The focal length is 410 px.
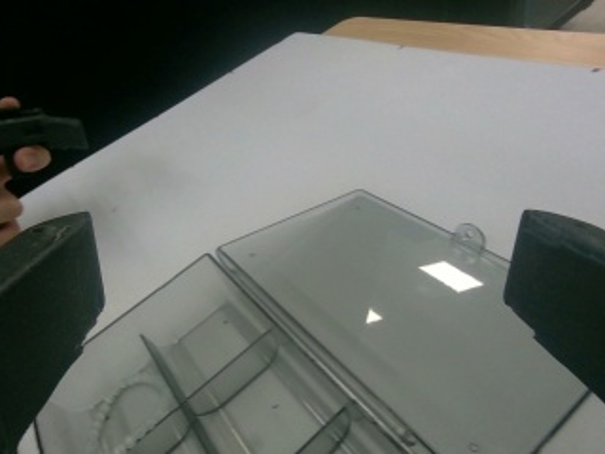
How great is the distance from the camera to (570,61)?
387mm

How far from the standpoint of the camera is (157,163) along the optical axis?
0.44m

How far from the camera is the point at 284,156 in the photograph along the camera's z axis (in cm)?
38.5

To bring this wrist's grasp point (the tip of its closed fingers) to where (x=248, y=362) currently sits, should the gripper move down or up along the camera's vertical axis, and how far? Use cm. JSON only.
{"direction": "down", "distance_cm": 6.6}

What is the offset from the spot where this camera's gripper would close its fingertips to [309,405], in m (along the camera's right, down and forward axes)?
(0.002, 0.085, 0.098)

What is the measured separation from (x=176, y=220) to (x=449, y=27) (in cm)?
40.4

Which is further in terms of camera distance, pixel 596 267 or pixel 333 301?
pixel 333 301

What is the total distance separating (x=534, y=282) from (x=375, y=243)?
20.1 centimetres

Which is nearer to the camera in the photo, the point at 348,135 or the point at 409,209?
the point at 409,209

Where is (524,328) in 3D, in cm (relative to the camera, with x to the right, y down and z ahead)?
(11.1, 5.1, 21.4)

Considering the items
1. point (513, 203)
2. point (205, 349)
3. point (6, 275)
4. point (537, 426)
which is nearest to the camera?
point (6, 275)

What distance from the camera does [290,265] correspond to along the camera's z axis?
28.2 centimetres

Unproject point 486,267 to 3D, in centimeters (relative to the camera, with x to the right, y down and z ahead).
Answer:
(10.6, 2.3, 24.5)

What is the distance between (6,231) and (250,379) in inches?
10.23

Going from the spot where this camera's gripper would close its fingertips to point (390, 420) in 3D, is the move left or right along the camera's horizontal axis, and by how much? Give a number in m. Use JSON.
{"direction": "right", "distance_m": 0.032}

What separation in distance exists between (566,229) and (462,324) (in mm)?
163

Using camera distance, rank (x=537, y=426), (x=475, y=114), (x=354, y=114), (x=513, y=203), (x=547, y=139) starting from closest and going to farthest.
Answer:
(x=537, y=426) < (x=513, y=203) < (x=547, y=139) < (x=475, y=114) < (x=354, y=114)

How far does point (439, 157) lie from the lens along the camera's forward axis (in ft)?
1.06

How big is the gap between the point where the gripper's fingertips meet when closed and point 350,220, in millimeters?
191

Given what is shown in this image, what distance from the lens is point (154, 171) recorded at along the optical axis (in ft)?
1.41

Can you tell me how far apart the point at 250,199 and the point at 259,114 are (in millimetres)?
150

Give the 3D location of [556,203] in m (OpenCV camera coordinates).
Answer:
(0.157, -0.015, 0.265)

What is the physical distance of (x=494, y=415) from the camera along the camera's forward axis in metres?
0.19

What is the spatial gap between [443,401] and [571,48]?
1.236ft

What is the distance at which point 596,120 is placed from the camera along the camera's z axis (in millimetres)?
309

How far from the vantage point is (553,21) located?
1.52 meters

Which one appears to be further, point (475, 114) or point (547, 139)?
point (475, 114)
